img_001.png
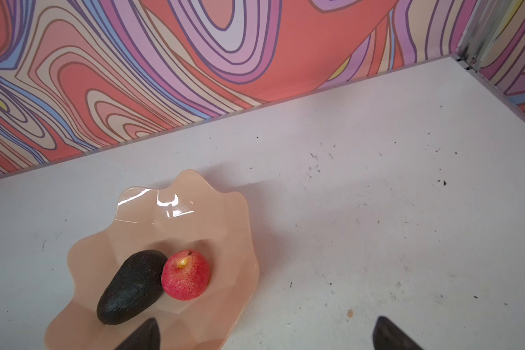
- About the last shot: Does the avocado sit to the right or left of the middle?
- Left.
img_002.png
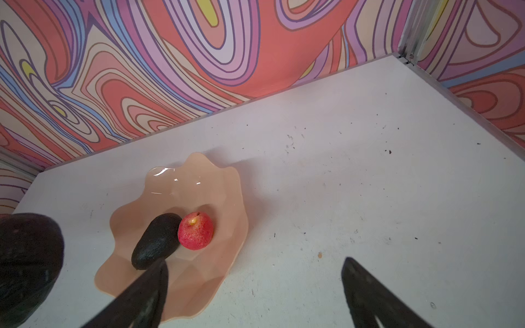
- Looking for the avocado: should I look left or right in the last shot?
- Left.
